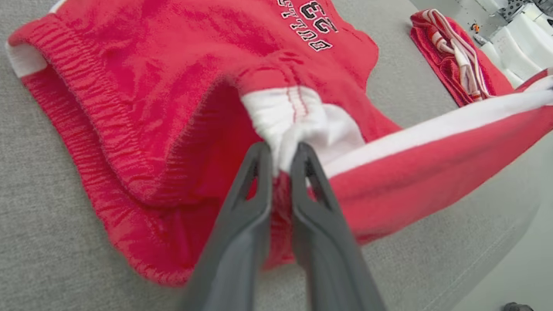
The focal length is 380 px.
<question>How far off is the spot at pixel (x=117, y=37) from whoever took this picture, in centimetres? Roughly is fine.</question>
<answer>It's roughly 18 cm from the lens.</answer>
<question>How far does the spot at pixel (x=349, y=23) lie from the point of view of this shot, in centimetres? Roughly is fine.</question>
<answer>It's roughly 39 cm from the lens.</answer>
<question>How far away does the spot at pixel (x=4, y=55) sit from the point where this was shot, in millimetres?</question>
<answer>It's roughly 168 mm from the lens.</answer>
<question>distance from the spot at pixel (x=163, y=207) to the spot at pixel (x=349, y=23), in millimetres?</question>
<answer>It comes to 311 mm.</answer>
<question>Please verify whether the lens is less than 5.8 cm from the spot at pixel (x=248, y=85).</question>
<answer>No</answer>
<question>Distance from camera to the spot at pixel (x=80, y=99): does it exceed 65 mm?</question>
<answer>Yes</answer>
